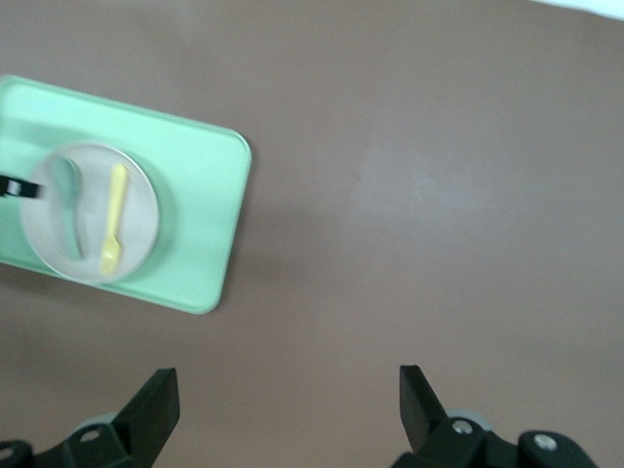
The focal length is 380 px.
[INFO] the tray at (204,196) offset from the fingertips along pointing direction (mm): 381
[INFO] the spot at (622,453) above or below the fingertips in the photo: below
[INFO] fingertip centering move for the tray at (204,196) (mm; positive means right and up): [-141, +72]
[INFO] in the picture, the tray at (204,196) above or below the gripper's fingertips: above
